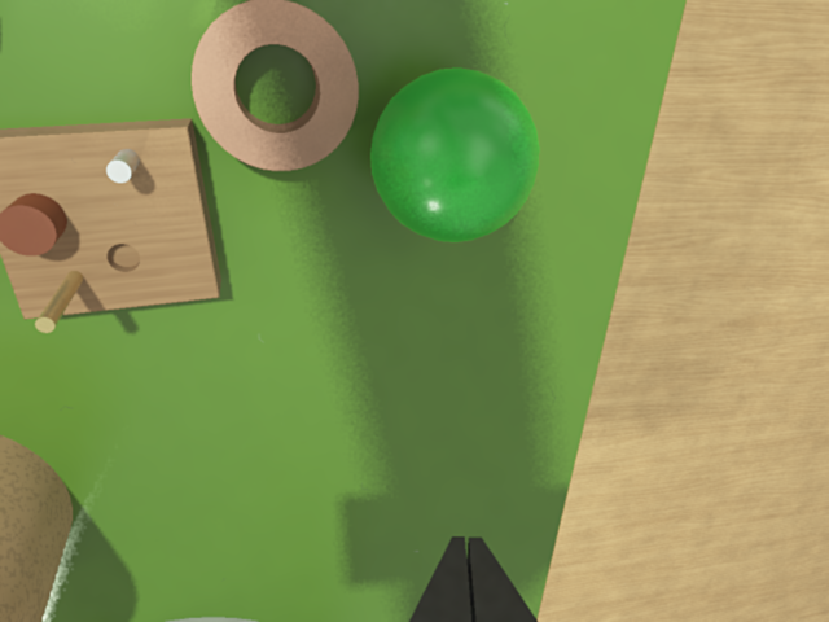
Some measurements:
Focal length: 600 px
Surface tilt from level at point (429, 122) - 49 degrees
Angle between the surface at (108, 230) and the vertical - 90 degrees
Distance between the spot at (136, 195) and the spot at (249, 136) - 49 mm
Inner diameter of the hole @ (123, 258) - 12 mm
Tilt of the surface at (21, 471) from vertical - 2 degrees
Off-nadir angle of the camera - 31 degrees
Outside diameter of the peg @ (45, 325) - 6 mm
